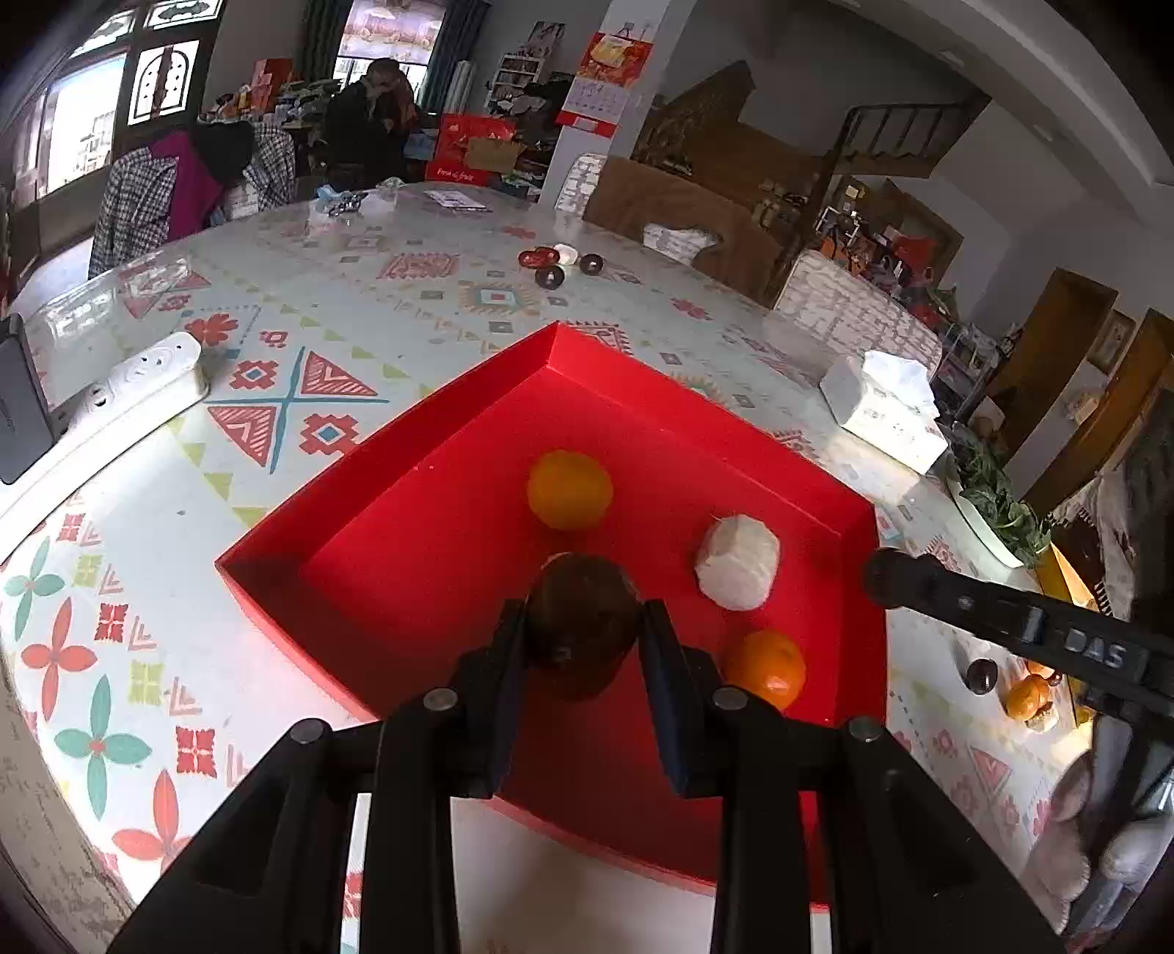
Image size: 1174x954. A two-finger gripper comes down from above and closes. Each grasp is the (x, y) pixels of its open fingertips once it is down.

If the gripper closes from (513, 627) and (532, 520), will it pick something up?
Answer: No

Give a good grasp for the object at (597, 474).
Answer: [[488, 492], [624, 511]]

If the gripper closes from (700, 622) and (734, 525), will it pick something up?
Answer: Yes

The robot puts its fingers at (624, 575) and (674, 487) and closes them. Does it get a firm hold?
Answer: No

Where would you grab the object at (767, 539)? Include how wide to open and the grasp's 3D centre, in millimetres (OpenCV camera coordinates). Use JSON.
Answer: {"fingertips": [[674, 546], [773, 597]], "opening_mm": 56, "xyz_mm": [66, 37, 202]}

